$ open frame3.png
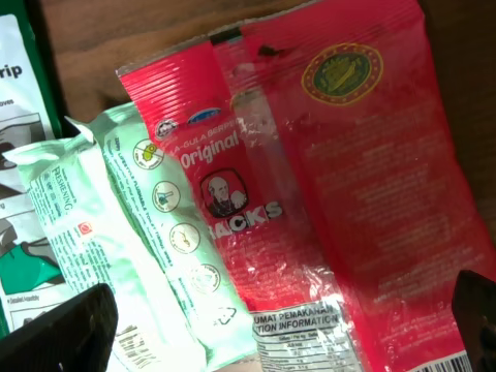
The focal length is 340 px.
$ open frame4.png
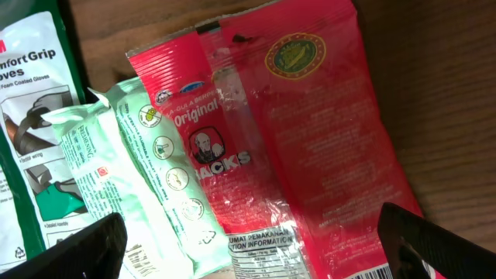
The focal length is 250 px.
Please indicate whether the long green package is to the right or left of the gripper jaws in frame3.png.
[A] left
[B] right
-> A
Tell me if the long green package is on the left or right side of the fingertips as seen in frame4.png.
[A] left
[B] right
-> A
